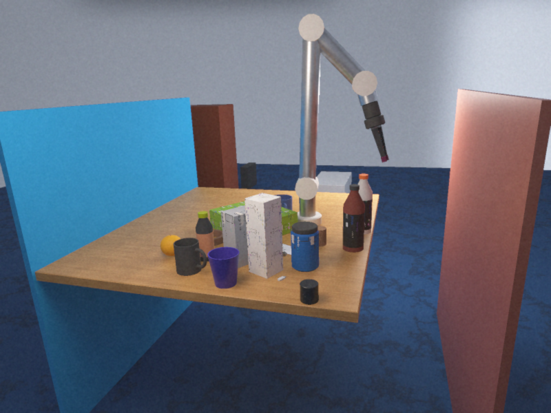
The bottle at (204, 234) is how far from the camera?
[A] 33.0 cm
[B] 119.2 cm
[C] 62.8 cm
[B] 119.2 cm
Next: the surface at (94, 123) or the box at (264, 234), which is closer to the camera?
[A] the surface at (94, 123)
[B] the box at (264, 234)
[B] the box at (264, 234)
hey which is further back, the surface at (216, 224) or the cup at (224, 266)
[A] the surface at (216, 224)
[B] the cup at (224, 266)
[A] the surface at (216, 224)
Ranking the surface at (287, 240) and the surface at (314, 275) by distance from the camera, which comes out farther?
[A] the surface at (314, 275)
[B] the surface at (287, 240)
[B] the surface at (287, 240)
Guess how far the surface at (469, 383) is from the lens.
[A] 35.8 cm
[B] 20.0 cm
[C] 64.0 cm
[D] 114.4 cm
[D] 114.4 cm
